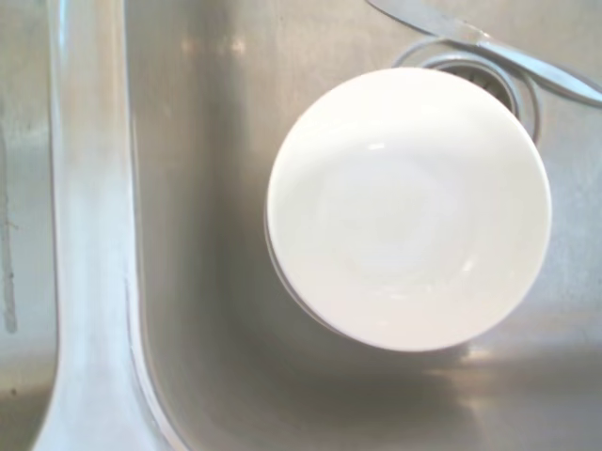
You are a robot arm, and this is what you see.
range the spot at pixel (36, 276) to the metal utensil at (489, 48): 35.3 centimeters
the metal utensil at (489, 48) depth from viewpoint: 40.3 centimeters
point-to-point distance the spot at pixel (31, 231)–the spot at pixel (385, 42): 27.8 centimeters
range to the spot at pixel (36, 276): 38.7 centimeters
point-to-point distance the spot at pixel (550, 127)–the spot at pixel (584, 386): 18.0 centimeters
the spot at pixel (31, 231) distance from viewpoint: 38.9 centimeters
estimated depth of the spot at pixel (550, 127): 40.3 centimeters
